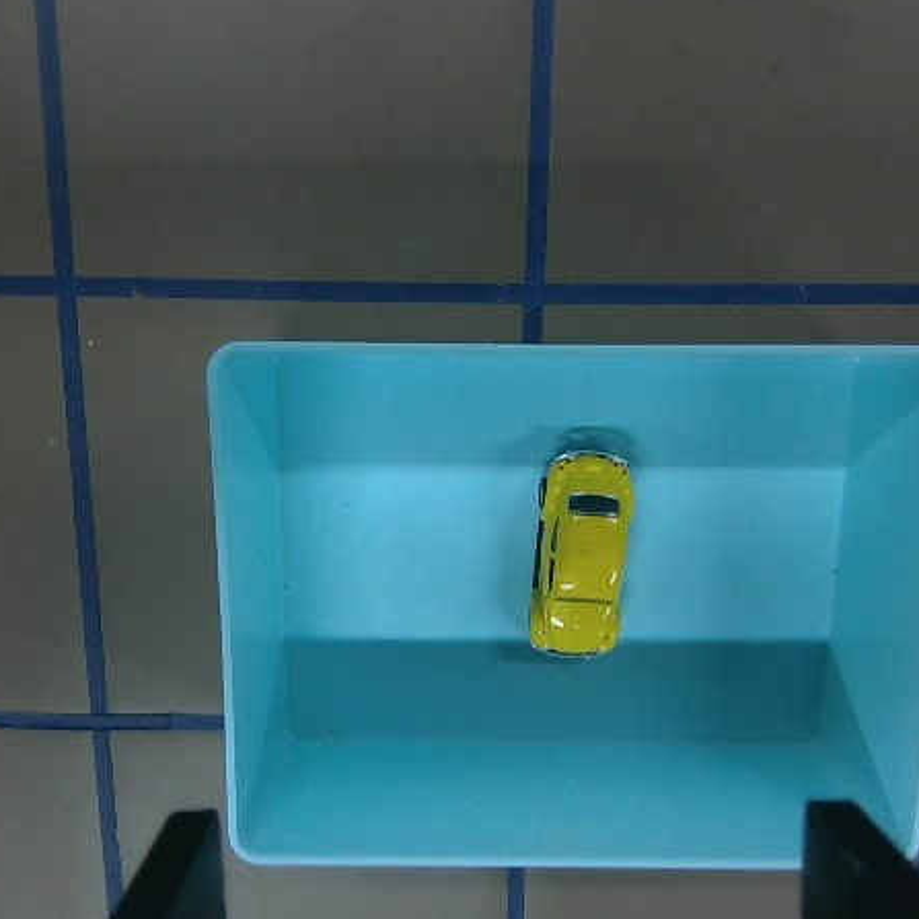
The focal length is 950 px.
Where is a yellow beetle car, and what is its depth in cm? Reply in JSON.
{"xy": [584, 494], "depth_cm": 47.8}
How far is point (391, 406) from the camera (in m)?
0.498
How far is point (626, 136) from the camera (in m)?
0.471
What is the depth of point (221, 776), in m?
0.548
